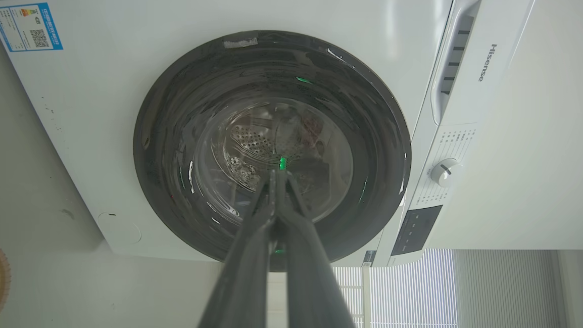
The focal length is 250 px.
Report the depth value at the spot at pixel column 393, row 261.
Options: 68.0 in | 27.8 in | 43.5 in | 106.4 in
=> 27.8 in
Guess how far the spot at pixel column 172, row 91 is from the lens.
Options: 8.0 in | 14.6 in
=> 14.6 in
Given the spot at pixel column 334, row 198 and the spot at pixel column 506, row 23, return the one farther from the camera.
Options: the spot at pixel column 334, row 198 | the spot at pixel column 506, row 23
=> the spot at pixel column 334, row 198
What's the distance between the spot at pixel column 154, row 280 and the spot at pixel column 393, row 261?
Options: 19.7 in | 33.0 in | 55.4 in
=> 33.0 in
Hey, which is nearer the camera, the spot at pixel column 352, row 247 or the spot at pixel column 154, row 280?
Options: the spot at pixel column 352, row 247 | the spot at pixel column 154, row 280
=> the spot at pixel column 352, row 247
